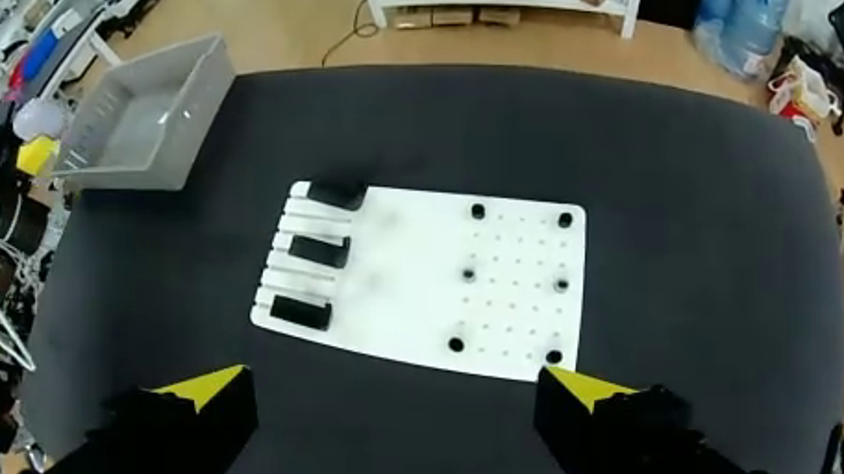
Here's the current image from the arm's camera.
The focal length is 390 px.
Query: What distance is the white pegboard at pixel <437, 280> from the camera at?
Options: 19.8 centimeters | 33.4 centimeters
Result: 33.4 centimeters
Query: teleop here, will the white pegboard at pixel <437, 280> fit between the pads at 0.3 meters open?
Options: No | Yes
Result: Yes
